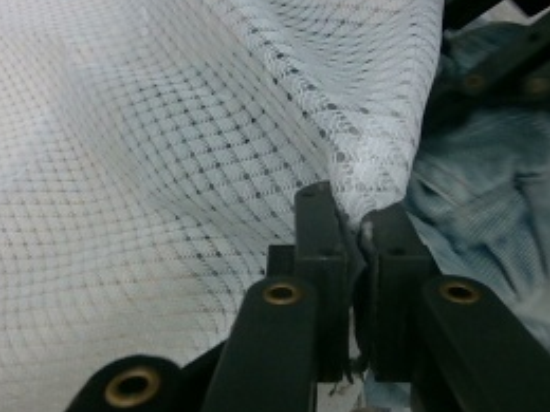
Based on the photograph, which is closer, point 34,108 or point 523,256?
point 523,256

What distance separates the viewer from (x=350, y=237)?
91mm

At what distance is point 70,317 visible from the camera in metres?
0.21

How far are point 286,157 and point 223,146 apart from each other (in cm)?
3.7

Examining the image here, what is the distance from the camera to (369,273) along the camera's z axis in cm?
8.2

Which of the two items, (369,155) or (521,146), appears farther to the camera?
(521,146)

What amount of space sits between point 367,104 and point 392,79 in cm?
1.5

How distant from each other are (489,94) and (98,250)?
18.8cm

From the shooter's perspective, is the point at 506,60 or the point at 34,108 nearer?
the point at 506,60

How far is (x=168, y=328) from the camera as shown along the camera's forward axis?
0.21 m

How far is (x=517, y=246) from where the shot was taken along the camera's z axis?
0.645ft

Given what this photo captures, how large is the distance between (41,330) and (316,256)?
183 millimetres

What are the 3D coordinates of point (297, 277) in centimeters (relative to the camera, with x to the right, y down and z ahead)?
(0.4, 1.1, 7.4)

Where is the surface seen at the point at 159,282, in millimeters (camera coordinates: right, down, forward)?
(-52, 34, 214)

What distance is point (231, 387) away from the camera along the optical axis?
55 mm

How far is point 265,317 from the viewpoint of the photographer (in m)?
0.07

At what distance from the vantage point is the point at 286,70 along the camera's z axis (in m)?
0.13

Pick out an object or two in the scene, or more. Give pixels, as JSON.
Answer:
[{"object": "white mesh laundry bag", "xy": [119, 146]}]
